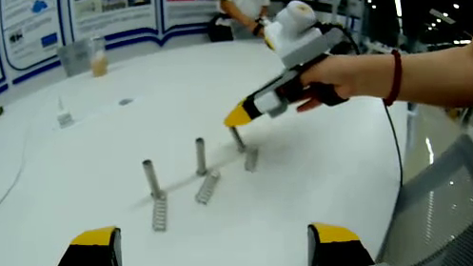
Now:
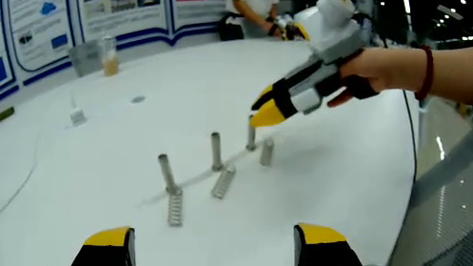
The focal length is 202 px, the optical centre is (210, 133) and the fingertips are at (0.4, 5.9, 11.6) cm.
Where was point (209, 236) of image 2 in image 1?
[194, 241]
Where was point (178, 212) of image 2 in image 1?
[162, 217]
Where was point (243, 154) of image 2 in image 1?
[227, 160]
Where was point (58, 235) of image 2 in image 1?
[46, 237]
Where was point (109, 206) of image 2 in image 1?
[96, 209]
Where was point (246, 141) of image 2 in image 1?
[231, 147]
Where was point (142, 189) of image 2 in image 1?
[127, 193]
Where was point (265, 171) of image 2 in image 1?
[249, 175]
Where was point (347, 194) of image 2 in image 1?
[332, 198]
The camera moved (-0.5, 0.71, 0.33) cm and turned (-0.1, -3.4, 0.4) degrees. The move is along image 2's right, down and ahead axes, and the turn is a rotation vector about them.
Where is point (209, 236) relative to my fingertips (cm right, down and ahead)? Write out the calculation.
In image 1: (194, 241)
Lens distortion: too large to triangulate
Depth by eye: about 19.9 cm
Right of the camera: about -0.1 cm
Down from the camera: about 11.2 cm
From the fingertips = (right, down, depth) - fingertips = (-0.1, 11.2, 19.9) - (0.4, 5.9, 11.6) = (-0.5, 5.3, 8.3) cm
Would the fingertips close on that exact spot? no
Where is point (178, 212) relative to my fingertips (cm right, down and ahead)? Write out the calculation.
In image 1: (162, 217)
Lens distortion: small
With the camera's turn undone = (162, 217) rotated by (0.1, 3.4, -0.4) degrees = (175, 216)
Disparity in y = 216 - 212 = 4 px, too small to triangulate
Depth by eye: about 22.5 cm
Right of the camera: about -3.9 cm
Down from the camera: about 9.4 cm
From the fingertips = (right, down, depth) - fingertips = (-3.9, 9.4, 22.5) - (0.4, 5.9, 11.6) = (-4.3, 3.5, 10.9) cm
Would the fingertips close on that exact spot? no
